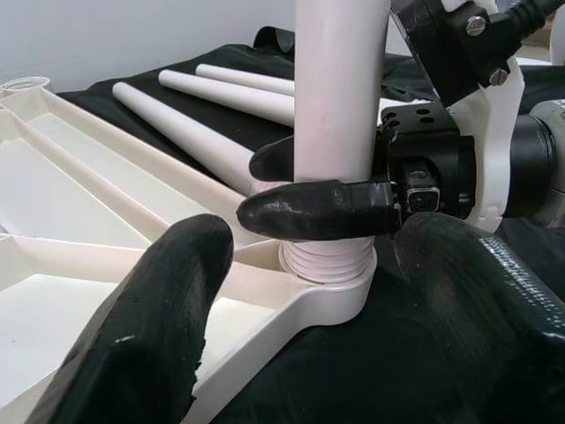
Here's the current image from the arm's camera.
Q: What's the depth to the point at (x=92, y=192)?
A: 27.0 centimetres.
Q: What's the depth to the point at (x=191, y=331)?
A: 6.9 centimetres.
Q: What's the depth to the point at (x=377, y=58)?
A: 12.2 centimetres.
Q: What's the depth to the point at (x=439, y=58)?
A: 11.7 centimetres.
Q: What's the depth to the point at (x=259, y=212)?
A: 14.4 centimetres.
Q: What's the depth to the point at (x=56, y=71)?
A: 49.4 centimetres.
